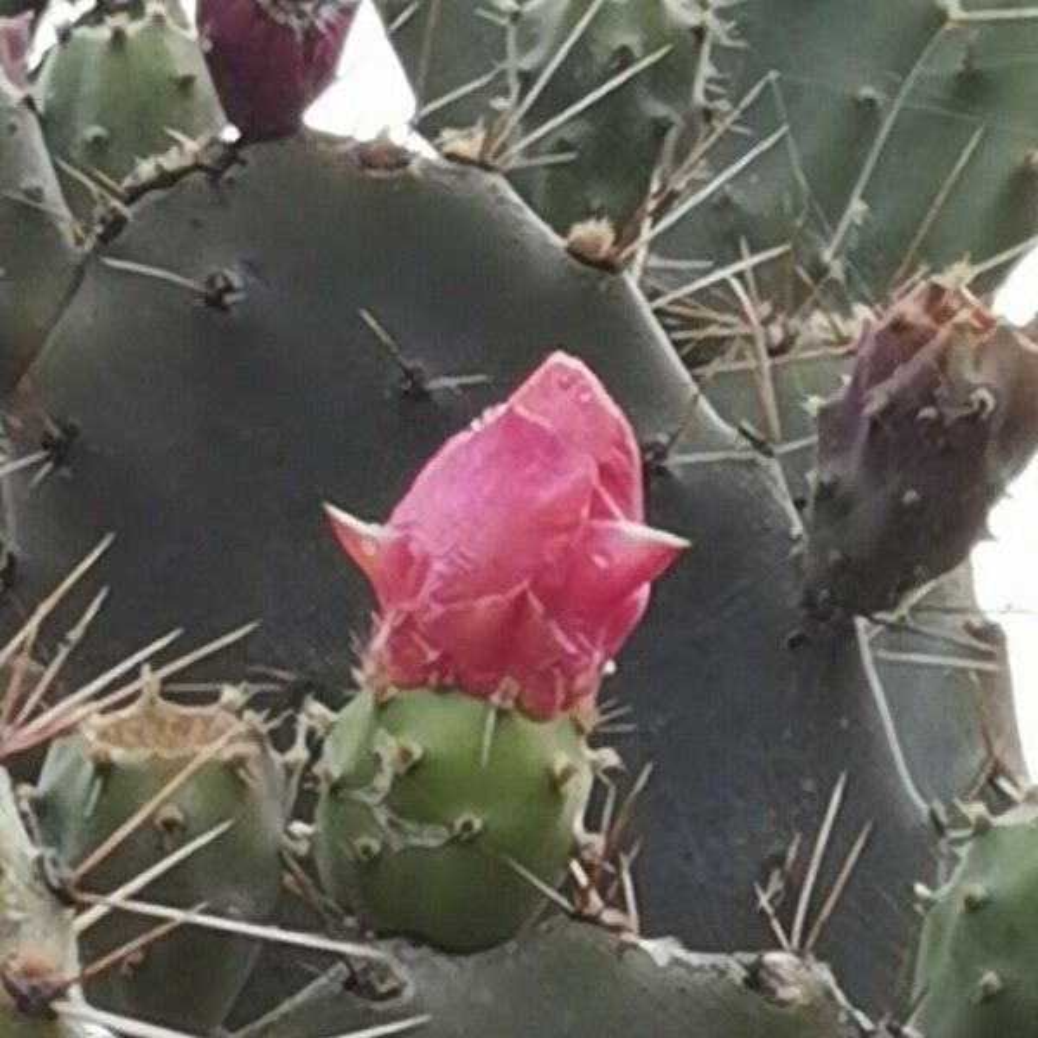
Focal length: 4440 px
Question: For the log: distance between the green cactus fruit @ (192,810) and the small pink bud @ (516,551)? Round it.
Answer: around 0.07 m

Question: What's farther from the viewpoint: point (462,269) or the green cactus fruit @ (192,810)?
Answer: point (462,269)

Question: Figure out whether point (684,860) or point (137,720) is nearer the camera.
Answer: point (137,720)

Question: Please tell me the depth of the small pink bud @ (516,551) as seen from the camera. Round it.
Answer: around 0.50 m

Question: Camera distance of point (606,358)? Round it.
Answer: around 0.65 m

Question: Checking: how far is point (684,860) from point (606,358)? Round it.
Answer: around 0.07 m

Question: how far is point (462,269) from point (137,720) in real life
Round it.
Answer: around 0.13 m

